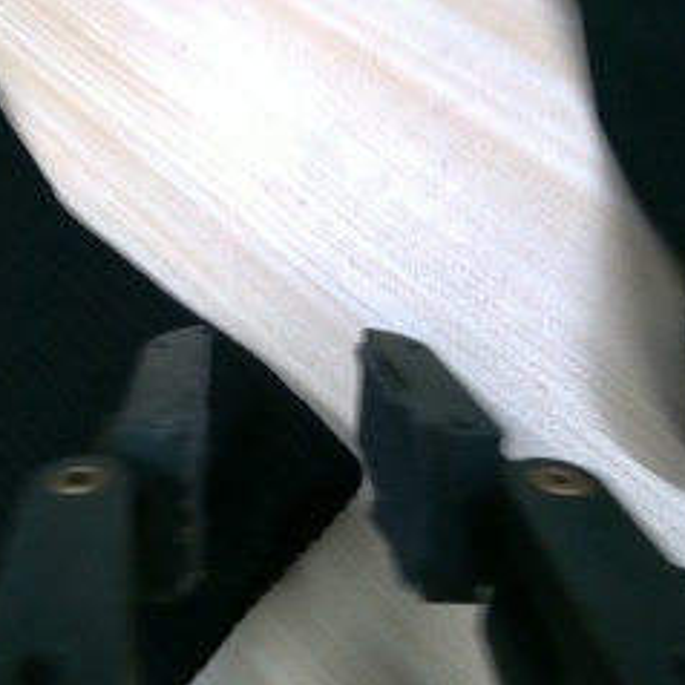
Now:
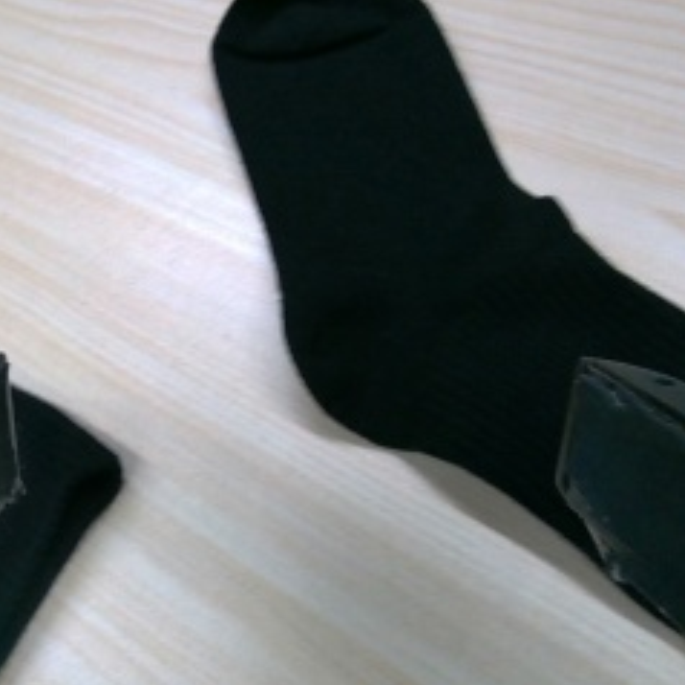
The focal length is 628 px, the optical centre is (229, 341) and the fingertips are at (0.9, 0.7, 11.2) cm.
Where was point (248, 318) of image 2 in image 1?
[567, 275]
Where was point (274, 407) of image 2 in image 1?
[604, 427]
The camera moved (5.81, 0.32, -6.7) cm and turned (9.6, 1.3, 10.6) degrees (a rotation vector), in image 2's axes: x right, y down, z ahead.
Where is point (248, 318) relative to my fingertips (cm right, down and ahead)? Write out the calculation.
Match in image 1: (567, 275)
Lens distortion: small
Corrected for the turn = (567, 275) rotated by (-9.6, -1.3, -10.6) degrees = (537, 322)
Disparity in x = 537 − 248 = 289 px
Pixels from centre = 537 − 229 = 308 px
Depth = (focal length × move right − pixels from centre × move ahead) / disparity = (628 × 5.81 − 308 × (-6.7)) / 289 = (3648.68 − (-2063.6)) / 289 = 5712.28 / 289 = 19.8 cm
Right of the camera = (x − centre x) × depth / focal length = (248 − 229) × 19.8 / 628 = 0.6 cm
Down from the camera = (y − centre y) × depth / focal length = (318 − 341) × 19.8 / 628 = -0.7 cm
Offset = (right, down, depth) − fingertips = (0.6, -0.7, 19.8) − (0.9, 0.7, 11.2) = (-0.3, -1.4, 8.6) cm
Between the fingers? no
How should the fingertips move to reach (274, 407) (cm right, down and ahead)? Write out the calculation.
Match in image 1: (604, 427)
Lens distortion: small
Corrected for the turn = (604, 427) rotated by (-9.6, -1.3, -10.6) degrees = (614, 464)
Disparity in x = 614 − 274 = 340 px
Pixels from centre = 614 − 229 = 385 px
Depth = (focal length × move right − pixels from centre × move ahead) / disparity = (628 × 5.81 − 385 × (-6.7)) / 340 = (3648.68 − (-2579.5)) / 340 = 6228.18 / 340 = 18.3 cm
Right of the camera = (x − centre x) × depth / focal length = (274 − 229) × 18.3 / 628 = 1.3 cm
Down from the camera = (y − centre y) × depth / focal length = (407 − 341) × 18.3 / 628 = 1.9 cm
Offset = (right, down, depth) − fingertips = (1.3, 1.9, 18.3) − (0.9, 0.7, 11.2) = (0.4, 1.2, 7.1) cm
Between the fingers? no
